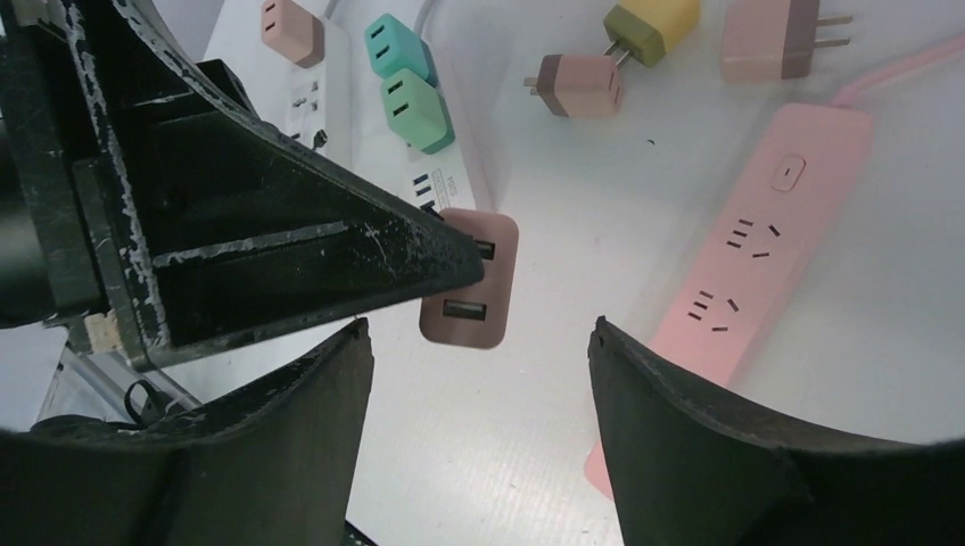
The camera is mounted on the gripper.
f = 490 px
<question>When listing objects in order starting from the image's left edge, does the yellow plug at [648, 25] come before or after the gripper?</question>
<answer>after</answer>
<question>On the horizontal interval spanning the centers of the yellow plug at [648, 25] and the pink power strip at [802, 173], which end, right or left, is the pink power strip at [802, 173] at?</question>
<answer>right</answer>
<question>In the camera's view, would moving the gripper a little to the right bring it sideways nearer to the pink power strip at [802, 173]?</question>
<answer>yes</answer>
